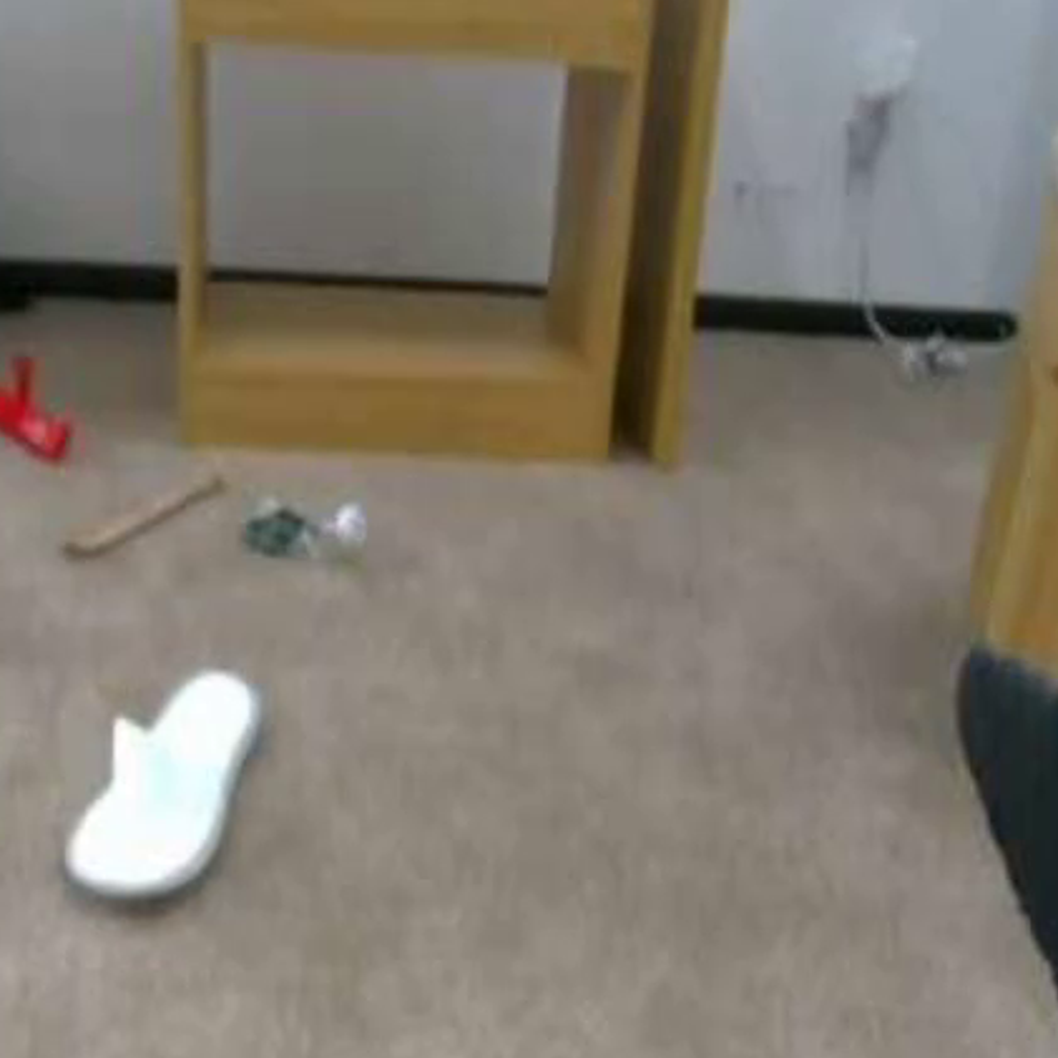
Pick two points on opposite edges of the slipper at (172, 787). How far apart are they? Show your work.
Real span ≈ 9.7 cm
Edge pixels: (113, 764), (228, 809)
Span in pixels = √((228 − 113)² + (809 − 764)²) = 123 px
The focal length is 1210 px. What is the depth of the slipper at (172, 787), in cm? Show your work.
Distance = focal length × real span / span in pixels = 1210 × 9.7 / 123 = 95.4 cm
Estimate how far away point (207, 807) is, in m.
0.969
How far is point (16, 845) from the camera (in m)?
0.956
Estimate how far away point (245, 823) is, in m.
0.996
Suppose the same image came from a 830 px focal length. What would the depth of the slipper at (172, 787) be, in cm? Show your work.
Distance = focal length × real span / span in pixels = 830 × 9.7 / 123 = 65.5 cm
